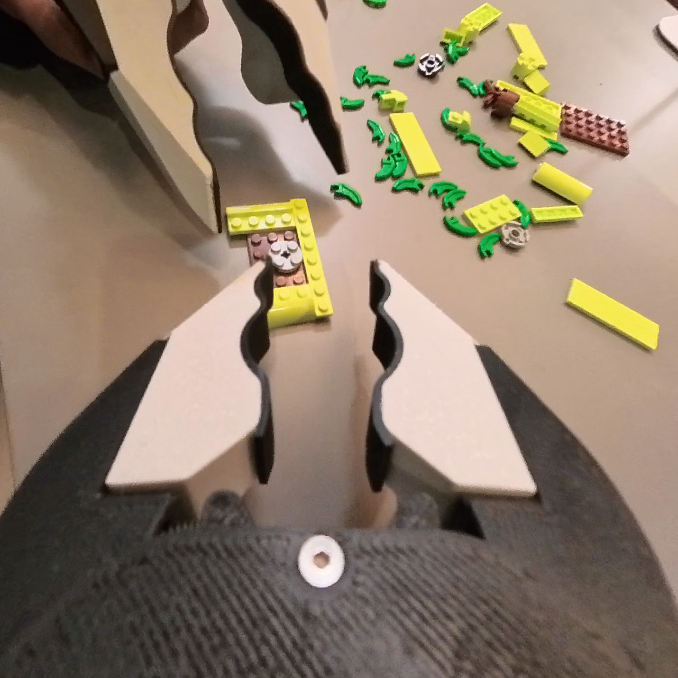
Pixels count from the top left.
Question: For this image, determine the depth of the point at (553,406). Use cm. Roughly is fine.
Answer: Close to 18 centimeters.

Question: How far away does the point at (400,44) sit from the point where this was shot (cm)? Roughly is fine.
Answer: Maybe 25 centimeters.

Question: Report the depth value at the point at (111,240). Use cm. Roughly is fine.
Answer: It's about 17 centimeters away.

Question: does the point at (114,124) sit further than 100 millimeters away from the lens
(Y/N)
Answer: Y

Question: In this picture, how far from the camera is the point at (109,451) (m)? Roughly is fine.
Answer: That's 0.07 meters.

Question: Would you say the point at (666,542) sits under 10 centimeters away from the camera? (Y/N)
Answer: N

